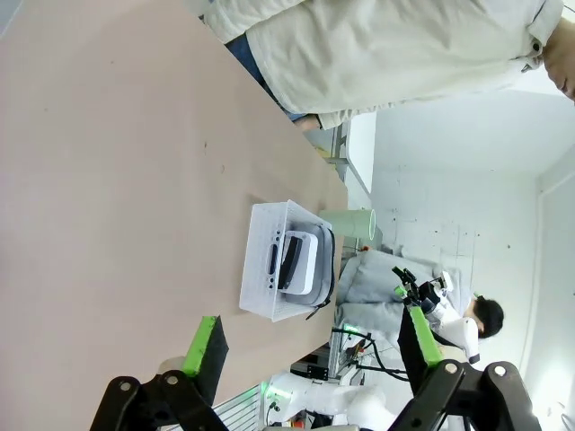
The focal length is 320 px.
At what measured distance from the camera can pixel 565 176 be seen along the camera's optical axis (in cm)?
242.9

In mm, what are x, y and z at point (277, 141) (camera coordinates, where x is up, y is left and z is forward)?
(192, 36, 662)

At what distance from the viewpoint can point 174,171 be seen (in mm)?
400

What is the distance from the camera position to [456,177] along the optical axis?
3506 mm

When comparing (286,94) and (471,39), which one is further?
(286,94)

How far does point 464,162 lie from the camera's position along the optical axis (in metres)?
3.378

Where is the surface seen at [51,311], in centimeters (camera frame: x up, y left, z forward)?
(-7.6, 23.3, 24.5)

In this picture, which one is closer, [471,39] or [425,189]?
[471,39]

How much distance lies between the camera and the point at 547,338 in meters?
2.419

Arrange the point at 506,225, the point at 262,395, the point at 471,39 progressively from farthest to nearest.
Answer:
the point at 506,225 > the point at 262,395 > the point at 471,39

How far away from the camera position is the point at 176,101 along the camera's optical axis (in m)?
0.384

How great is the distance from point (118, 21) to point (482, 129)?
3.343 m

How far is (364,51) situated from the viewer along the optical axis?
56.4cm

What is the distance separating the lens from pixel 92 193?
287 mm

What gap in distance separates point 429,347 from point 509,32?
26.40 inches

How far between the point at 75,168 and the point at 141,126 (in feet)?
0.331

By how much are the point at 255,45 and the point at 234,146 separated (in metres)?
0.270
